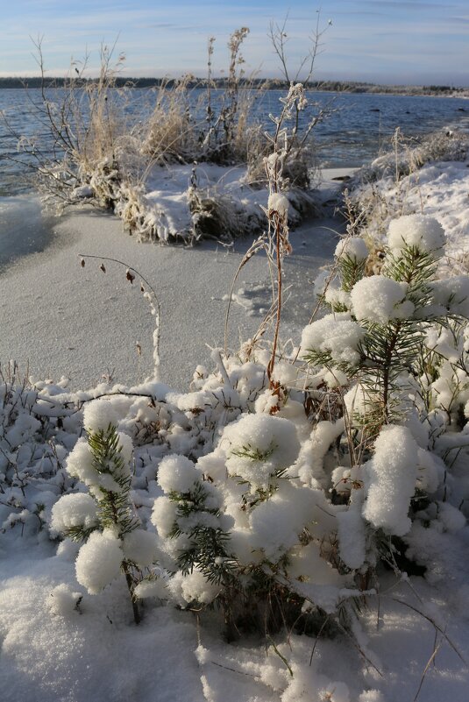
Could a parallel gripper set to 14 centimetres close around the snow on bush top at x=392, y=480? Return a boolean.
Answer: True
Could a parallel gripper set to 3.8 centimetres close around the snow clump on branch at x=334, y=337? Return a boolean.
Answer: False
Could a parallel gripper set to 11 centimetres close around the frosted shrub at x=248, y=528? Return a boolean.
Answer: False
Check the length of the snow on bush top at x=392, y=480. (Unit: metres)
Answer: Looks like 0.153 metres.
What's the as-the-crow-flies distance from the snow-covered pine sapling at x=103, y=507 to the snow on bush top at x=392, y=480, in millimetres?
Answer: The distance is about 428 millimetres.
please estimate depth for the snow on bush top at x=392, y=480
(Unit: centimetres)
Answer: Around 100.7 centimetres.
